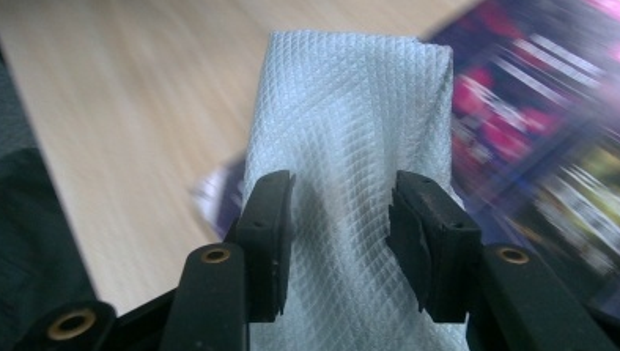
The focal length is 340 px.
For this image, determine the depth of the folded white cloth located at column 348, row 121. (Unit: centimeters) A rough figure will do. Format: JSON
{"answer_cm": 10}

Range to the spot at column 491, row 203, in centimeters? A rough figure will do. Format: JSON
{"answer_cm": 11}

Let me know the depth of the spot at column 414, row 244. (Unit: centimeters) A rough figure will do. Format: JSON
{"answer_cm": 8}

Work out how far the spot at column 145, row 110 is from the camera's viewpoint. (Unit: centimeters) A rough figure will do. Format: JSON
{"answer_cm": 15}

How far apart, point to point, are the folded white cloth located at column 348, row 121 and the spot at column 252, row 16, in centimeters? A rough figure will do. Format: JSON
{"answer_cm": 10}

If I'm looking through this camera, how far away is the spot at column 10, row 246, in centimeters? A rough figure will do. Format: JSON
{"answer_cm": 19}

